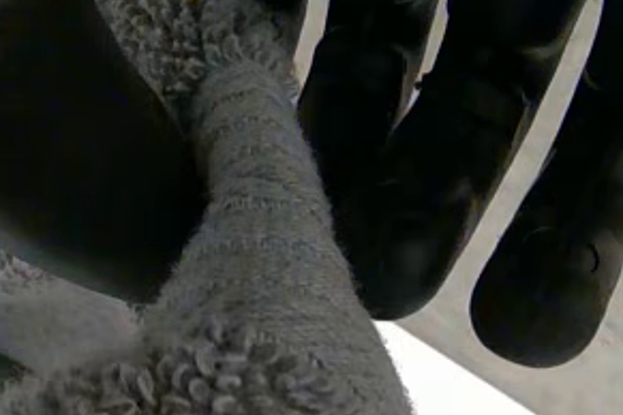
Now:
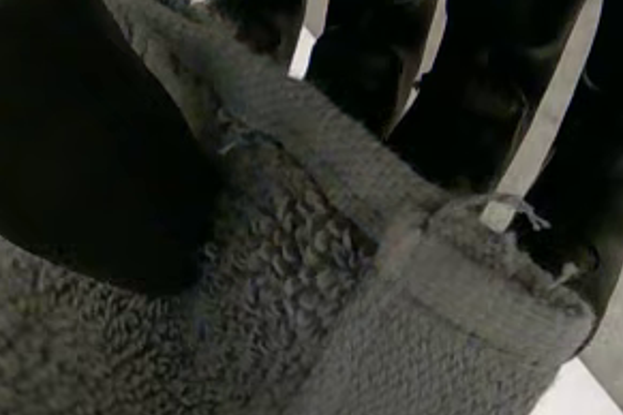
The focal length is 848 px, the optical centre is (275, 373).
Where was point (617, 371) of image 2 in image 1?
[548, 401]
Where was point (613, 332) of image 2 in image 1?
[533, 371]
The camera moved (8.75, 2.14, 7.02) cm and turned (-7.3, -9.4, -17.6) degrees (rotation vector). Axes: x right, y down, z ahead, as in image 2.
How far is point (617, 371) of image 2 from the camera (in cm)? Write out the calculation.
Same point in image 1: (548, 401)
Lens distortion: small
Without the rotation = (548, 401) rotated by (7.3, 9.4, 17.6) degrees = (702, 402)
Parallax in x = 702 - 617 = 85 px
Pixels from centre = 702 - 275 = 427 px
Depth = (focal length · move right - pixels from centre · move ahead) / parallax = (848 · 8.75 - 427 · 7.02) / 85 = (7420 - 2997.54) / 85 = 4422.46 / 85 = 52.0 cm
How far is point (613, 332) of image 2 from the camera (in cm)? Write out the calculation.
Same point in image 1: (533, 371)
Lens distortion: small
Without the rotation = (533, 371) rotated by (7.3, 9.4, 17.6) degrees = (698, 366)
Parallax in x = 698 - 613 = 85 px
Pixels from centre = 698 - 275 = 423 px
Depth = (focal length · move right - pixels from centre · move ahead) / parallax = (848 · 8.75 - 423 · 7.02) / 85 = (7420 - 2969.46) / 85 = 4450.54 / 85 = 52.4 cm
